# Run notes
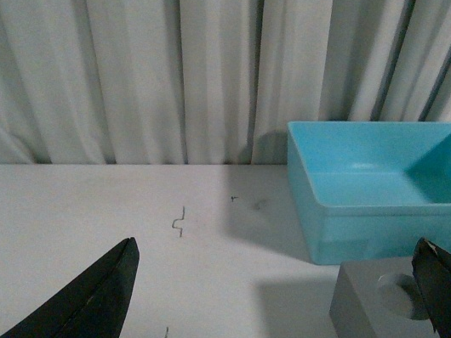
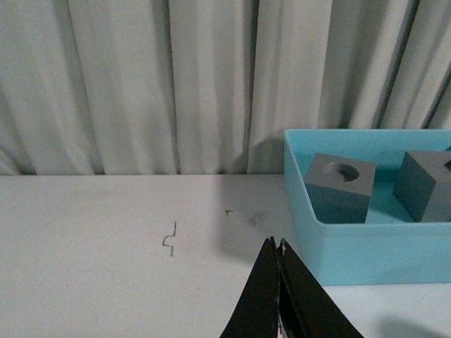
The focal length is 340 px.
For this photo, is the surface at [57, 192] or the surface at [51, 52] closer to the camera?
the surface at [51, 52]
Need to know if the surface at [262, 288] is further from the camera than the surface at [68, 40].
no
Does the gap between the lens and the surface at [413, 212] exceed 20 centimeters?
yes
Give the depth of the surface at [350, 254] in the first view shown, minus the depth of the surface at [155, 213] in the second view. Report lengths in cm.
-11.1 centimeters
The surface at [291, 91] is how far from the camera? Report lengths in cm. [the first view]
55.0 centimeters
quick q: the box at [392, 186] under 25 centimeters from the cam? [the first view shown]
no
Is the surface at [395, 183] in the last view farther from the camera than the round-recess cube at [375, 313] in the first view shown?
yes
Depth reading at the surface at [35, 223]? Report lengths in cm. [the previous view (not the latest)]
50.2 centimeters
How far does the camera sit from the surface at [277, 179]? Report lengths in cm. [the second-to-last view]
59.7 centimeters
